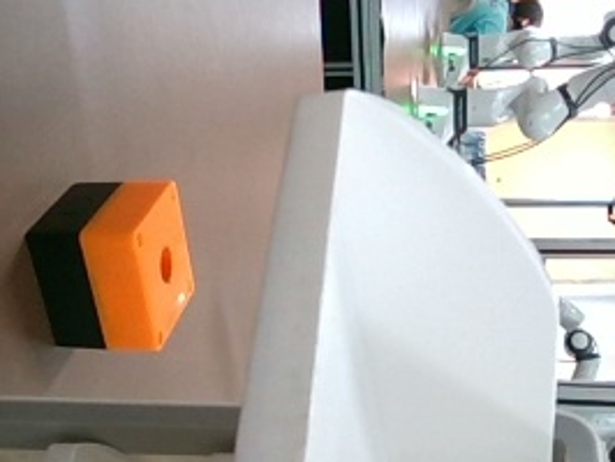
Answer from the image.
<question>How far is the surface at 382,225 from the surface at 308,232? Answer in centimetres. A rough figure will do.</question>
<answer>6 cm</answer>
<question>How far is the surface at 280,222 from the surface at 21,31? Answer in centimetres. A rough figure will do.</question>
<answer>36 cm</answer>
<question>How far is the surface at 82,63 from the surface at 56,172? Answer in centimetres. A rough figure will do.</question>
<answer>8 cm</answer>
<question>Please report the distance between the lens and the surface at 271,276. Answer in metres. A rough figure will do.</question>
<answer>0.17 m</answer>
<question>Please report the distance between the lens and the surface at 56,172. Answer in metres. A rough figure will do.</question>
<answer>0.52 m</answer>
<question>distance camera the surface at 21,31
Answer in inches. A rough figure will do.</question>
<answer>19 in</answer>
